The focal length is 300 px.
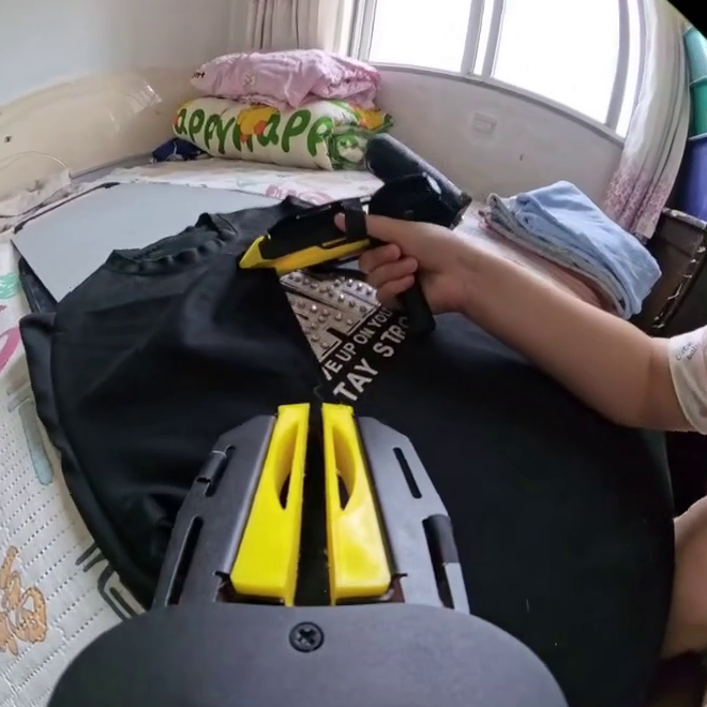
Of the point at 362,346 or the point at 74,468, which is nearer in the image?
the point at 74,468

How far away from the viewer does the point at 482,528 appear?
0.231 m

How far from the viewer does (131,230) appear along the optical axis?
641 millimetres

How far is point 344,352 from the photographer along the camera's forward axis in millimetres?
380

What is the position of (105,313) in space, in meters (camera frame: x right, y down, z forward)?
(-0.377, -0.078, 0.365)

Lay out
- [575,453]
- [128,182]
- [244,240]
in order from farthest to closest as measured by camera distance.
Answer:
[128,182] → [244,240] → [575,453]

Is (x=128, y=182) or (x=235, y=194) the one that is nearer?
(x=235, y=194)

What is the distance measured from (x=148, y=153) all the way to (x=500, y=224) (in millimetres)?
2706

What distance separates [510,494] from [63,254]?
1.052 meters

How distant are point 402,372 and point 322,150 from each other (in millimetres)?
1720

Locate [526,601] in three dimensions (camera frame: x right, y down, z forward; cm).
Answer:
(16.5, 20.8, 18.4)

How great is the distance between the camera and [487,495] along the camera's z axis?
257 millimetres

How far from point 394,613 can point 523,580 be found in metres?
0.260

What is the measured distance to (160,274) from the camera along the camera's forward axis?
456mm

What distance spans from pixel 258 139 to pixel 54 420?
2006mm

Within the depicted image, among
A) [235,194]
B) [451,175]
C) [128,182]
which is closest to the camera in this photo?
[235,194]

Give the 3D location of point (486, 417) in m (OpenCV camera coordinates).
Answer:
(0.158, 0.070, 0.332)

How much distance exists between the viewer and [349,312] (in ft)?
1.471

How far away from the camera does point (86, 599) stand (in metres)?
0.129

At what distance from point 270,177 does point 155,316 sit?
4.116ft

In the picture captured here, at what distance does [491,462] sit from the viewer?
0.286 meters

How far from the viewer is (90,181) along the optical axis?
1435 mm

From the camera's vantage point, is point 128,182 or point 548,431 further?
point 128,182
